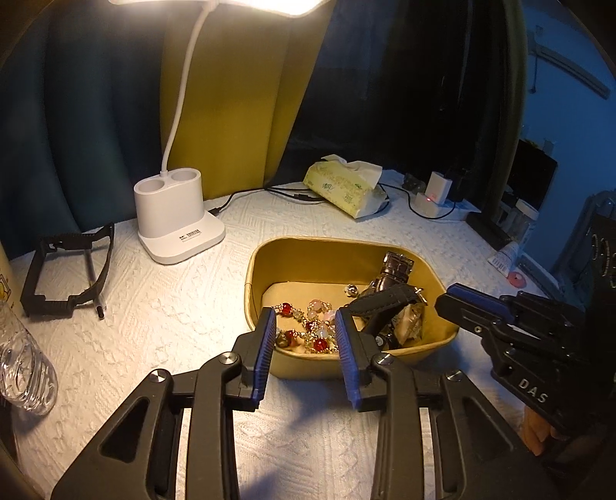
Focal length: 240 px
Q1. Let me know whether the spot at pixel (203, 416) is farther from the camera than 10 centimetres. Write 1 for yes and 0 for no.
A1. 0

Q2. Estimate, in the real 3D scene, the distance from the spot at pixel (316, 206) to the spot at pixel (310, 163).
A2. I get 13.6 centimetres.

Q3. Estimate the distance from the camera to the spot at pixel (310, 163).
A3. It's 47.1 centimetres away.

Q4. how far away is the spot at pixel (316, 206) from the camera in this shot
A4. 39.0 centimetres.

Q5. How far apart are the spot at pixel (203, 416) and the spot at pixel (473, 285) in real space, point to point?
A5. 34.9 centimetres or so.

